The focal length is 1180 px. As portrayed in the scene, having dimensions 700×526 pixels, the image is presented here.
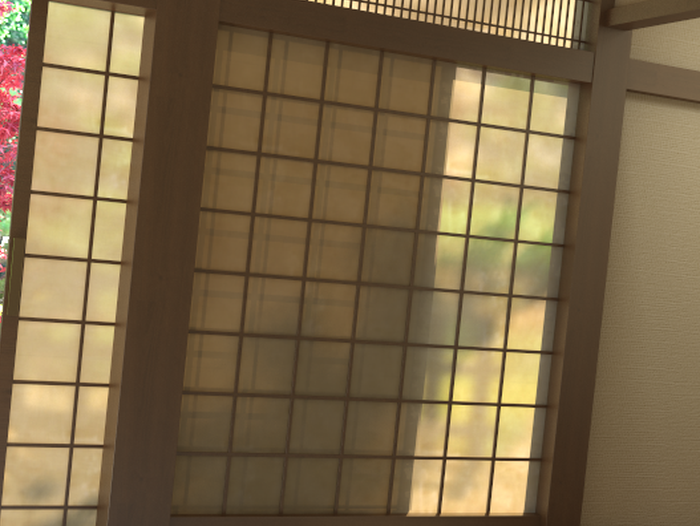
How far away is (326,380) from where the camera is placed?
504 cm

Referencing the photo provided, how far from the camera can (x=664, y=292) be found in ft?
18.8

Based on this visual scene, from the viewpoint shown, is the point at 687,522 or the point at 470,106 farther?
the point at 687,522

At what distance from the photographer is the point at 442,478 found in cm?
530

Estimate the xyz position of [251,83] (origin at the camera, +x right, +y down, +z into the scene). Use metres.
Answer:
(-0.40, -0.74, 4.81)

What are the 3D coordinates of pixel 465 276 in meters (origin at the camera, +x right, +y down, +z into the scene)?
(0.52, 0.06, 5.29)

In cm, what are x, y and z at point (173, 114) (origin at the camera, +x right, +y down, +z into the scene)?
(-69, -58, 459)

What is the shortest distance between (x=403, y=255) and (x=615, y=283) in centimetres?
113

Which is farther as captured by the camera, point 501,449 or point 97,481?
point 501,449

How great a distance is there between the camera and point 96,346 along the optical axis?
4.73m

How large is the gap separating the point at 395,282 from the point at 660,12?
1610 millimetres

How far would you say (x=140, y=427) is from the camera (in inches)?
182

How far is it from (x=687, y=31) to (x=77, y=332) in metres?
3.20

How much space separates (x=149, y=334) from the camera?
4.61m

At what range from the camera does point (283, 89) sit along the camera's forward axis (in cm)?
487

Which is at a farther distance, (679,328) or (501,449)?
(679,328)

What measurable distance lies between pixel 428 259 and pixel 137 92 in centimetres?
146

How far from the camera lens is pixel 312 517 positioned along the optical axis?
16.4 feet

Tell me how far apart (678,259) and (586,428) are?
956mm

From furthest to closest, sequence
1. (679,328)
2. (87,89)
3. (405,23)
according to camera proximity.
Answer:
(679,328) > (405,23) > (87,89)

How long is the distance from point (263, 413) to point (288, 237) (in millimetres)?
748

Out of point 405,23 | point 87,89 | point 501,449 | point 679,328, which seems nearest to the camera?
point 87,89

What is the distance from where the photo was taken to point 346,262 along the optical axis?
198 inches
